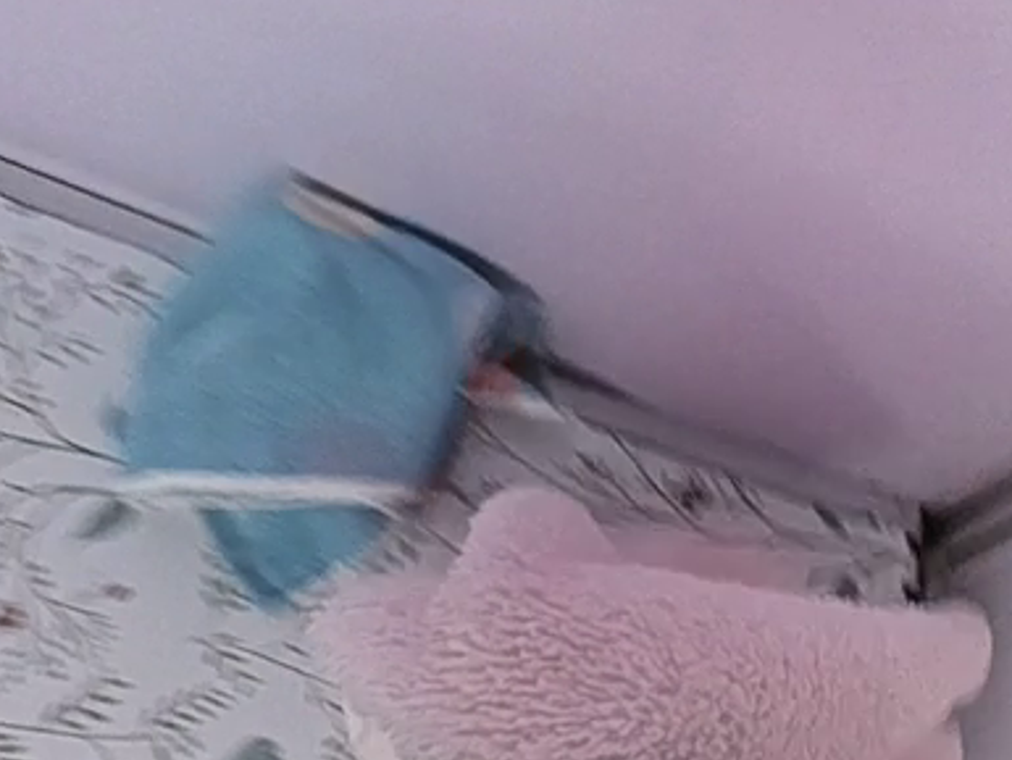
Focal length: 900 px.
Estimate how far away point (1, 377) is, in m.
0.371
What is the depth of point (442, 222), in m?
0.381
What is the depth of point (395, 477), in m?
0.336
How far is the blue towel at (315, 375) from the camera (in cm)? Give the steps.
Physical size ≈ 12.9 cm
Edges: (195, 268), (433, 480)
Apparent size = √((433 - 195)² + (480 - 268)²) = 319 px
Distance from the camera = focal length · physical size / apparent size = 900 · 12.9 / 319 = 36.4 cm
